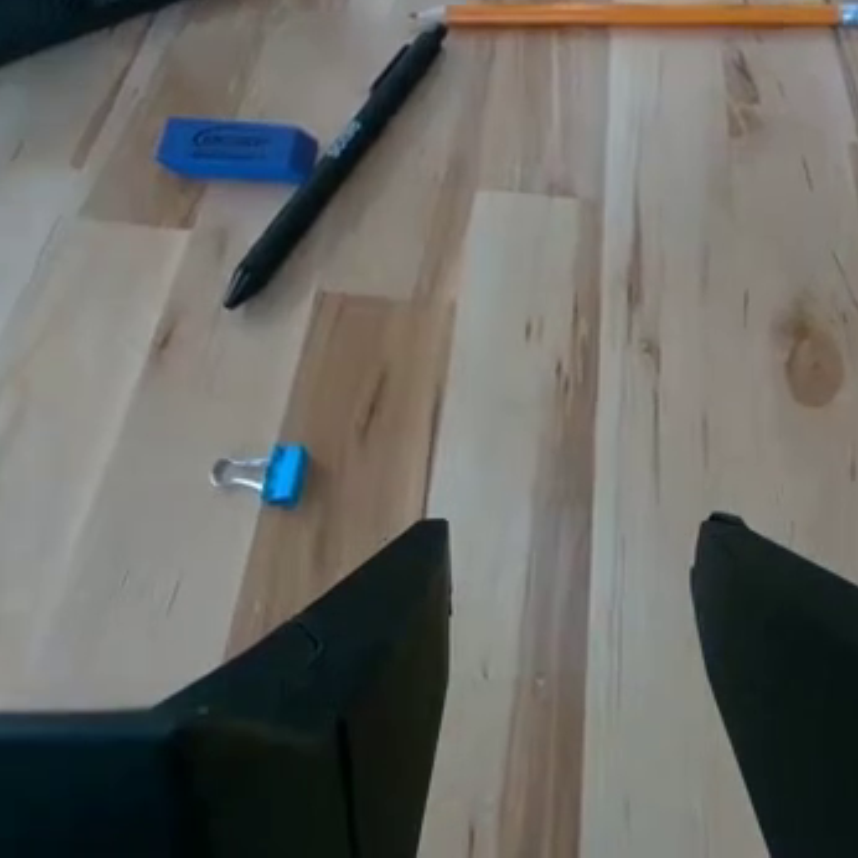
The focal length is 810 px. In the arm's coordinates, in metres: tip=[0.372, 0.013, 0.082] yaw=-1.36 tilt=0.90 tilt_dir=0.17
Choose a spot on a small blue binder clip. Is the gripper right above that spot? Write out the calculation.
Small blue binder clip: at (283, 469)
Going straight down, the gripper lands at: (540, 704)
Offset right in the image ≈ -0.067 m
Offset up in the image ≈ 0.057 m
Image right, in the arm's axes = (cos(yaw), sin(yaw)) = (cos(-1.36), sin(-1.36)) = (0.209, -0.978)
Image up, in the arm's axes = (-sin(yaw), cos(yaw)) = (0.978, 0.209)
Move = offset right × image right + offset up × image up = -0.067 × (0.209, -0.978) + 0.057 × (0.978, 0.209) = (0.042, 0.077) m
Target = tip + move = (0.372, 0.013) + (0.042, 0.077) = (0.414, 0.090) m
Length of the move = √(0.042² + 0.077²) = 0.088 m
Lined up (within 0.02 m)? 0.088 ≥ 0.02, so no
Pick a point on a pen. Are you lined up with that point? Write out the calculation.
Pen: at (402, 73)
Going straight down, the gripper lands at: (540, 704)
Offset right in the image ≈ -0.046 m
Offset up in the image ≈ 0.211 m
Image right, in the arm's axes = (cos(yaw), sin(yaw)) = (cos(-1.36), sin(-1.36)) = (0.209, -0.978)
Image up, in the arm's axes = (-sin(yaw), cos(yaw)) = (0.978, 0.209)
Move = offset right × image right + offset up × image up = -0.046 × (0.209, -0.978) + 0.211 × (0.978, 0.209) = (0.197, 0.089) m
Target = tip + move = (0.372, 0.013) + (0.197, 0.089) = (0.569, 0.102) m
Length of the move = √(0.197² + 0.089²) = 0.216 m
Lined up (within 0.02 m)? 0.216 ≥ 0.02, so no
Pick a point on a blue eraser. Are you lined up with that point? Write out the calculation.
Blue eraser: at (212, 150)
Going straight down, the gripper lands at: (540, 704)
Offset right in the image ≈ -0.105 m
Offset up in the image ≈ 0.170 m
Image right, in the arm's axes = (cos(yaw), sin(yaw)) = (cos(-1.36), sin(-1.36)) = (0.209, -0.978)
Image up, in the arm's axes = (-sin(yaw), cos(yaw)) = (0.978, 0.209)
Move = offset right × image right + offset up × image up = -0.105 × (0.209, -0.978) + 0.170 × (0.978, 0.209) = (0.144, 0.138) m
Target = tip + move = (0.372, 0.013) + (0.144, 0.138) = (0.516, 0.151) m
Length of the move = √(0.144² + 0.138²) = 0.199 m
Lined up (within 0.02 m)? 0.199 ≥ 0.02, so no
